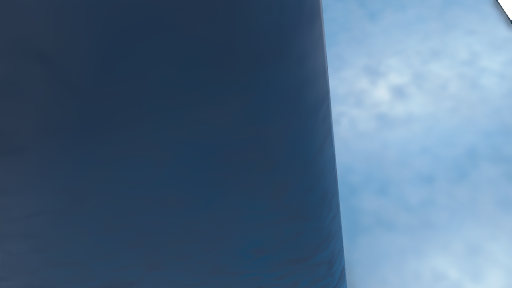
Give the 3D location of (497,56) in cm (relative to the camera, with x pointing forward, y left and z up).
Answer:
(111.9, -57.3, 20.8)

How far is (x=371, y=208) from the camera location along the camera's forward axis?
998 mm

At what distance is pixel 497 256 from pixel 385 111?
0.388m

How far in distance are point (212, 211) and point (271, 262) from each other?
0.484 feet

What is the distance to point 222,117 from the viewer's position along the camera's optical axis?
228mm

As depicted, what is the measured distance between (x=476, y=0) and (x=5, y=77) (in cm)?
127.3

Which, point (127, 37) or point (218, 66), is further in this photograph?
point (218, 66)

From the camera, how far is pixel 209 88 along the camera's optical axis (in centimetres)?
20.7

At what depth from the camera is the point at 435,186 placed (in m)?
0.995

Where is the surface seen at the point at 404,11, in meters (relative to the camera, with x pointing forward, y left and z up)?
(1.237, -0.389, 0.347)

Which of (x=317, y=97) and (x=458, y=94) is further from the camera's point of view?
(x=458, y=94)

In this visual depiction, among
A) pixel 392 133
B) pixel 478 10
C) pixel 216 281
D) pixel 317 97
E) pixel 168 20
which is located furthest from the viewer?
pixel 478 10

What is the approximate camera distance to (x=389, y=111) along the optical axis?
3.615 feet

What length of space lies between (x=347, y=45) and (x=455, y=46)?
0.854 ft

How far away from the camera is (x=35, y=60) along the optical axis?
173 millimetres

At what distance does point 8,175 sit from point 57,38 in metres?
0.100

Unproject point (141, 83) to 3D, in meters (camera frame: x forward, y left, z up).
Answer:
(0.195, 0.047, 0.025)

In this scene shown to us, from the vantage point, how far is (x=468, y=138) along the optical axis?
40.67 inches

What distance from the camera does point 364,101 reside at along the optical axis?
1.128 m

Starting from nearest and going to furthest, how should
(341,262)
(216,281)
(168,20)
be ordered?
1. (168,20)
2. (216,281)
3. (341,262)

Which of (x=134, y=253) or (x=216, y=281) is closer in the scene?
(x=134, y=253)

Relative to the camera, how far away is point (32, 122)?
203mm
